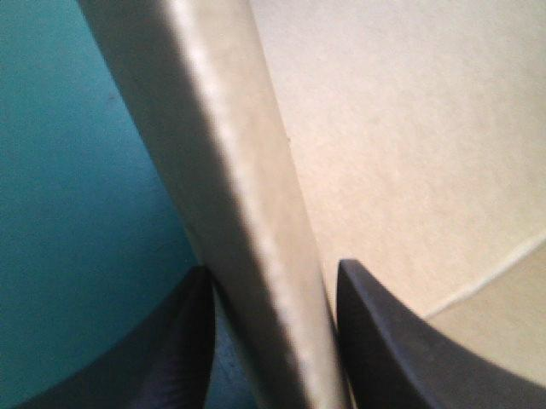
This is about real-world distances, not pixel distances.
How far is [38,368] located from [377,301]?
0.727 ft

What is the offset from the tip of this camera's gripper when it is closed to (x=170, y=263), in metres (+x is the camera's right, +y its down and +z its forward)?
(-0.059, 0.015, 0.123)

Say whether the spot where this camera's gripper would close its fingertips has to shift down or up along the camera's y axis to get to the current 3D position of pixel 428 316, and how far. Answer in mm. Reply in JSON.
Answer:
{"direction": "down", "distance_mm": 34}

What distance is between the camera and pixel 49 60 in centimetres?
23.7

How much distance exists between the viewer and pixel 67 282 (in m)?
0.23

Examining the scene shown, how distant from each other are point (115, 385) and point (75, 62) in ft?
0.71

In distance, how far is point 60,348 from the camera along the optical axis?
0.767 feet

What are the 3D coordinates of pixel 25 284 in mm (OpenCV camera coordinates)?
(-133, 55, 232)

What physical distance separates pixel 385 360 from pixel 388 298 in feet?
0.06

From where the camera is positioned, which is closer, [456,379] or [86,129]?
[456,379]

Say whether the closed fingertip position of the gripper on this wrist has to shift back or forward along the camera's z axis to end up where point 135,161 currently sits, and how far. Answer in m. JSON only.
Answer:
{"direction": "forward", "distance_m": 0.122}

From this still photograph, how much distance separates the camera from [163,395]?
0.221 feet

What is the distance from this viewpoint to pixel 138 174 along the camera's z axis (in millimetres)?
242

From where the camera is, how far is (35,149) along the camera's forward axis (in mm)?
235

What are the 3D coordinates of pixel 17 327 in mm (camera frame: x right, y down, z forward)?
(-139, 80, 234)

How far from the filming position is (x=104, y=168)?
0.24 m

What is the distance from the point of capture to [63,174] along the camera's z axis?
0.774 ft

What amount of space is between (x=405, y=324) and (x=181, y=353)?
0.143 feet

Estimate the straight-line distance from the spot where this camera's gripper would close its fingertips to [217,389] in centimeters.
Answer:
15.4

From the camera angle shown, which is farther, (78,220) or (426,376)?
(78,220)

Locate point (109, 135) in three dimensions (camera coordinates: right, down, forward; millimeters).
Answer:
(-91, -27, 240)

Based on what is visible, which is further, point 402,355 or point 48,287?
point 48,287

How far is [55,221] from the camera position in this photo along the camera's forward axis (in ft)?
0.77

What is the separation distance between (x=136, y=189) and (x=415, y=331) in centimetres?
19.3
